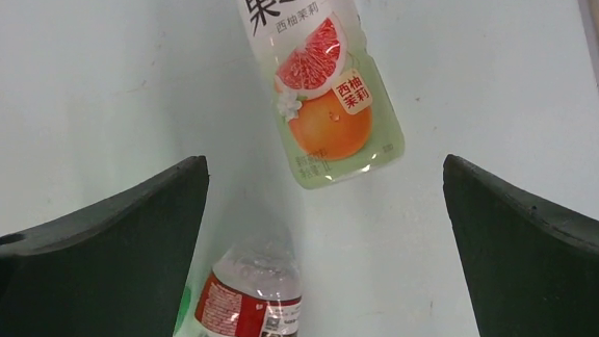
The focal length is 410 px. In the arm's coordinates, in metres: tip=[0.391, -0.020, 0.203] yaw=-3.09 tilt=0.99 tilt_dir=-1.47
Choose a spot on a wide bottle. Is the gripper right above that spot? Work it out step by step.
Wide bottle: pixel (313, 43)
Where the gripper would land: (337, 162)
Error right in the image ≈ -0.014 m
Error up in the image ≈ 0.074 m
Image right, in the arm's axes = (cos(yaw), sin(yaw)) = (cos(-3.09), sin(-3.09)) = (-0.999, -0.052)
Image up, in the arm's axes = (-sin(yaw), cos(yaw)) = (0.052, -0.999)
Move = error right × image right + error up × image up = -0.014 × (-0.999, -0.052) + 0.074 × (0.052, -0.999) = (0.018, -0.073) m
Goal = tip + move = (0.391, -0.020) + (0.018, -0.073) = (0.409, -0.093) m
Distance to move = √(0.018² + (-0.073)²) = 0.075 m
Lined up (within 0.02 m)? 0.075 ≥ 0.02, so no
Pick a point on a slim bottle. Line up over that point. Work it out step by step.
Slim bottle: pixel (244, 303)
Where the gripper would land: (337, 162)
Error right in the image ≈ -0.066 m
Error up in the image ≈ -0.098 m
Image right, in the arm's axes = (cos(yaw), sin(yaw)) = (cos(-3.09), sin(-3.09)) = (-0.999, -0.052)
Image up, in the arm's axes = (-sin(yaw), cos(yaw)) = (0.052, -0.999)
Move = error right × image right + error up × image up = -0.066 × (-0.999, -0.052) + (-0.098) × (0.052, -0.999) = (0.061, 0.101) m
Goal = tip + move = (0.391, -0.020) + (0.061, 0.101) = (0.452, 0.081) m
Distance to move = √(0.061² + 0.101²) = 0.118 m
Lined up to begin with (within 0.02 m)? 0.118 ≥ 0.02, so no
